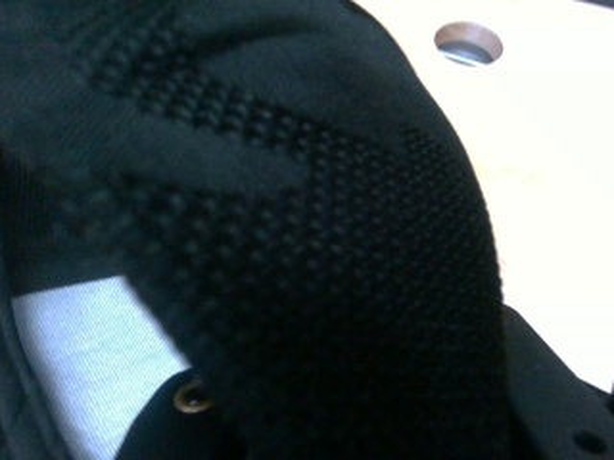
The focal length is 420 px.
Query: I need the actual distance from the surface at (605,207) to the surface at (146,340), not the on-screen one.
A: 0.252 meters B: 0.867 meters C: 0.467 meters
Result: A
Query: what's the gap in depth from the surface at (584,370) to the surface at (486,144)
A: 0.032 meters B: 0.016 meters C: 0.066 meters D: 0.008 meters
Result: C
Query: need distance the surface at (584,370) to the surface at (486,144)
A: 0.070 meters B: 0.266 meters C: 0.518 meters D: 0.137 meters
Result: D
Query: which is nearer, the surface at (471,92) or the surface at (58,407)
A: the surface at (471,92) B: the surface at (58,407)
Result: B
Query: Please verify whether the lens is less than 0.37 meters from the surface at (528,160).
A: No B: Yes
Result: B
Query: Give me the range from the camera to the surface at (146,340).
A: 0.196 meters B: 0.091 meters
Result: A
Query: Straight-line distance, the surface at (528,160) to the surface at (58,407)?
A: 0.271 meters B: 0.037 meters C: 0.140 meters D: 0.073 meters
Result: A
